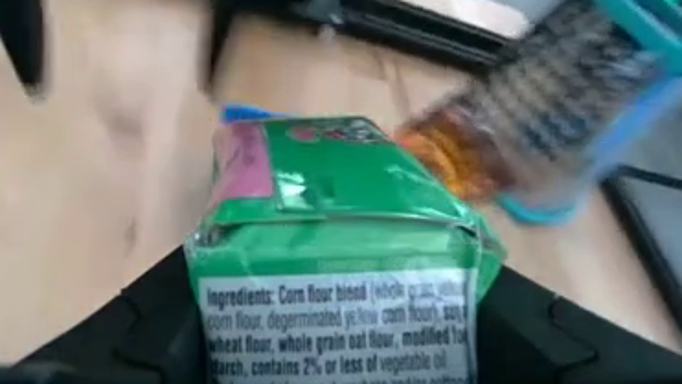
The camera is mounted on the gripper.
Can you tell me which is farther away, pixel (228, 305) or pixel (673, 214)?
A. pixel (228, 305) B. pixel (673, 214)
B
Distance from the green carton at (335, 304) to pixel (675, 180)?
A. 178.7 cm B. 299.1 cm
B
What is the distance between the camera and the green carton at (335, 304)?
A. 16.0 cm B. 7.4 cm C. 10.9 cm
B
From the camera's point of view, is pixel (34, 13) or pixel (295, 180) farther away?
A. pixel (295, 180) B. pixel (34, 13)
B
